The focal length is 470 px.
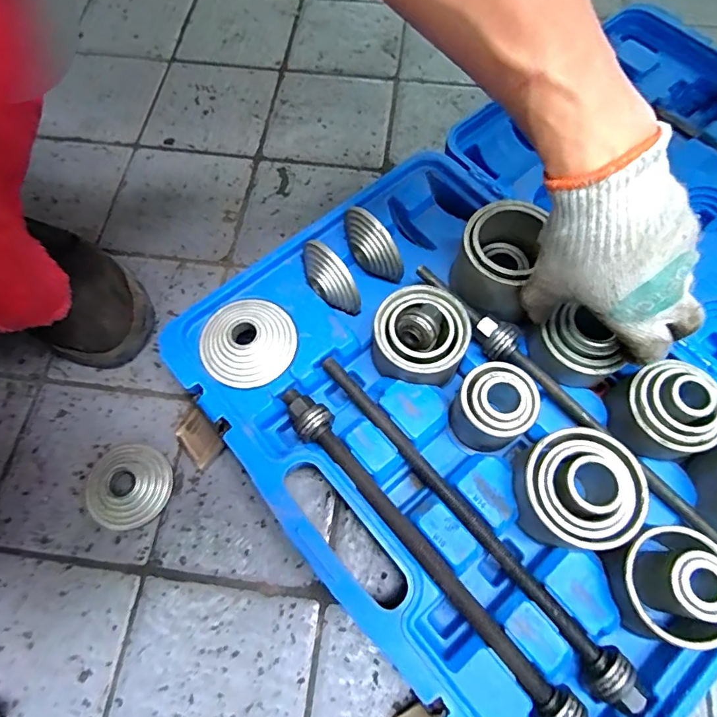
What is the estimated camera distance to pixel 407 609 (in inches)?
13.28

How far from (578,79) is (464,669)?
385 millimetres

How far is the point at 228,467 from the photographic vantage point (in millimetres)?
431

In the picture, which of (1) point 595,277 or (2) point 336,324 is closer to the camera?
(1) point 595,277

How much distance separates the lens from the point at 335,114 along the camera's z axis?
23.53 inches

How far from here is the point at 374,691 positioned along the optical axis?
0.363 meters

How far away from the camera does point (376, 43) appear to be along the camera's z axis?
645 millimetres

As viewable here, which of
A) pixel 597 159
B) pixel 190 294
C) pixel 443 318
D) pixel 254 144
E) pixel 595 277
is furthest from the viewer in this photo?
pixel 254 144

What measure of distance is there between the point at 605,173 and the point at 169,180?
476mm

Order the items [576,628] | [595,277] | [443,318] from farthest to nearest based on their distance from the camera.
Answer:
[443,318] > [576,628] > [595,277]

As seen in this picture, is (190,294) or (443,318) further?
(190,294)

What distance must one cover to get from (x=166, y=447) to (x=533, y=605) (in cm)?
33.7

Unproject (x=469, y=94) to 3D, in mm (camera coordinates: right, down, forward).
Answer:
(141, -338, 604)

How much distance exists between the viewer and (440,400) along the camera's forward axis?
0.407 meters

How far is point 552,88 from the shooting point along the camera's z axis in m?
0.258

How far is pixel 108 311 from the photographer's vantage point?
1.448 feet

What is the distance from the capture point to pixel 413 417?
40.2 cm

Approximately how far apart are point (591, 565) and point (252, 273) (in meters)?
0.379

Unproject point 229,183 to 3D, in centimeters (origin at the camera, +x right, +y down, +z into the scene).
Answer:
(-15.4, -20.8, 55.7)

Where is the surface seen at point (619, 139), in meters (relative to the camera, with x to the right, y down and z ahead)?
(0.147, -0.124, 0.267)

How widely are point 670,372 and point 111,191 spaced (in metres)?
0.609

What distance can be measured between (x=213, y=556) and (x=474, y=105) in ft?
1.955

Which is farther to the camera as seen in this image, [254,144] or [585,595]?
[254,144]
